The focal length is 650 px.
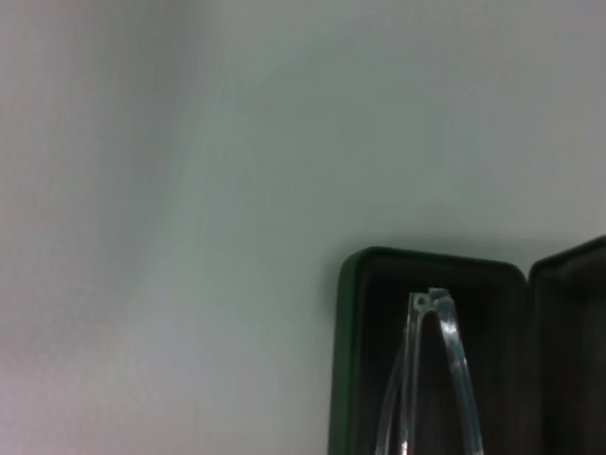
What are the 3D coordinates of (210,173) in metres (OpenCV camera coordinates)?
(-0.033, -0.019, 0.235)

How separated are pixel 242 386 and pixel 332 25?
14.2cm

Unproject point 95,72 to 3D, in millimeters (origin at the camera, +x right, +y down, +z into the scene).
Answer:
(-72, -54, 230)

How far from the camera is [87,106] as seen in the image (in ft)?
0.74

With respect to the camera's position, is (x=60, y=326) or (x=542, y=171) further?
(x=542, y=171)

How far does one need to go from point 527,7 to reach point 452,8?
37 millimetres

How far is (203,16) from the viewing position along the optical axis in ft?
0.81

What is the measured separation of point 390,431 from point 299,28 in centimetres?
15.4

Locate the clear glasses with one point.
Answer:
(459, 366)

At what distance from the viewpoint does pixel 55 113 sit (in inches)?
8.81

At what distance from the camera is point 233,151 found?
9.40 inches

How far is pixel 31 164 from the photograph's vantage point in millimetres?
219

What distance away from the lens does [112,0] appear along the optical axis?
0.777ft

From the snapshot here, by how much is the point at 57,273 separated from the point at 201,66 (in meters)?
0.09

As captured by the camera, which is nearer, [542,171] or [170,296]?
[170,296]

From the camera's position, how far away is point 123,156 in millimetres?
227

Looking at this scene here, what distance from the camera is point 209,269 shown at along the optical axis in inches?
9.00
